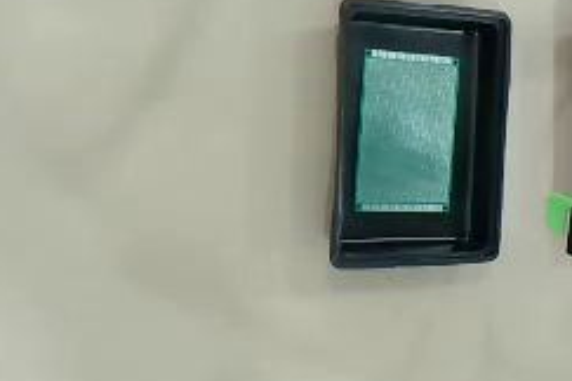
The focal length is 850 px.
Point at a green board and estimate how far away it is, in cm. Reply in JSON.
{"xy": [408, 104], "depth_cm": 62.6}
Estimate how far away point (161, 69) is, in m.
0.557
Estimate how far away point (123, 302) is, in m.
0.576
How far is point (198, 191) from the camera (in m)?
0.582
